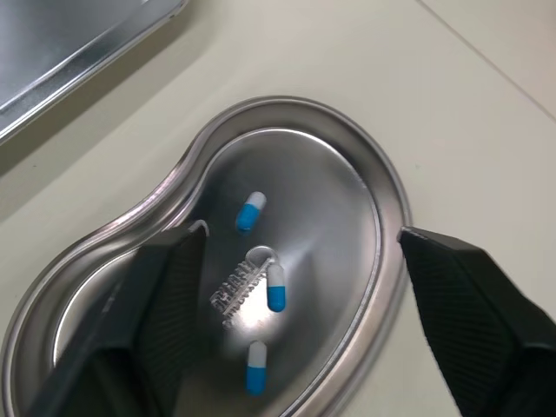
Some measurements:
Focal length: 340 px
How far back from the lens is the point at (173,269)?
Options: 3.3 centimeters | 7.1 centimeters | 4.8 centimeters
7.1 centimeters
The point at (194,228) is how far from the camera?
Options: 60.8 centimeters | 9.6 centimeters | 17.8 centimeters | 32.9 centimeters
9.6 centimeters
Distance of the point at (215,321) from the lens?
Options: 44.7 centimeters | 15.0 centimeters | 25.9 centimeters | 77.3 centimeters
15.0 centimeters
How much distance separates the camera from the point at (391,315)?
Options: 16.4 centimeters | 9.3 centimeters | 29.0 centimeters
16.4 centimeters
